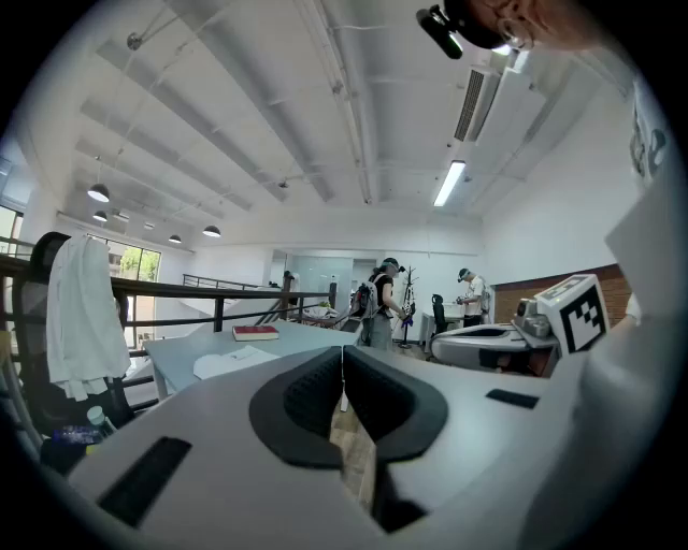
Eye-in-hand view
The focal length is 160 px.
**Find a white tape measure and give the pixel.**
Can't see any white tape measure

